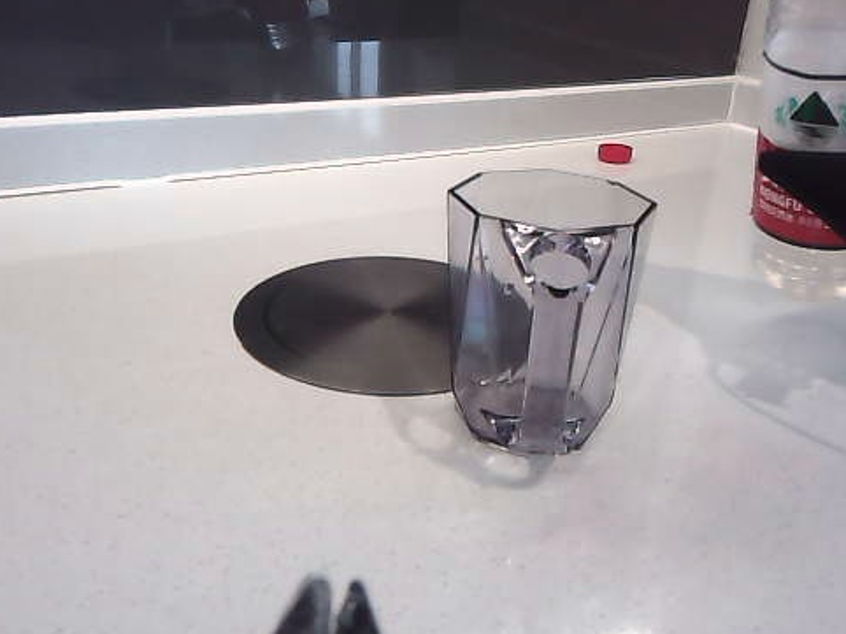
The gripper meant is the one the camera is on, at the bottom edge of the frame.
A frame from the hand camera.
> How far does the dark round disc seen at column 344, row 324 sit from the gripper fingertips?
13.5 inches
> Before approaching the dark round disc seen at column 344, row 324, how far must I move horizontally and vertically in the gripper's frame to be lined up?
left: 1.2 inches, down: 5.8 inches
